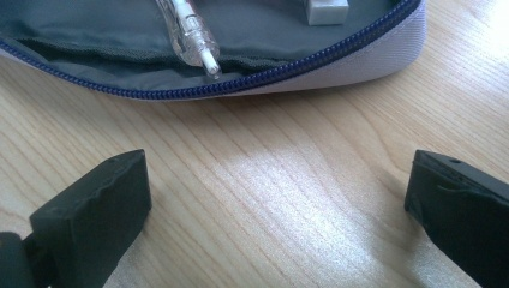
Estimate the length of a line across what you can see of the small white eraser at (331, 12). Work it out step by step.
True size ≈ 1.9 cm
Edge pixels: (306, 12), (347, 12)
Size in pixels = 347 − 306 = 41 px
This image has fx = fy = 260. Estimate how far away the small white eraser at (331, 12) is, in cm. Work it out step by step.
Depth = focal length × true size / size in pixels = 260 × 1.9 / 41 = 12.0 cm
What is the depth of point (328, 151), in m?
0.11
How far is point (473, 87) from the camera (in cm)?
12.0
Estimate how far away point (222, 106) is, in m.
0.12
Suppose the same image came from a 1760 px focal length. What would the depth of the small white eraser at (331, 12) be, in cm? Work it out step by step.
Depth = focal length × true size / size in pixels = 1760 × 1.9 / 41 = 81.6 cm
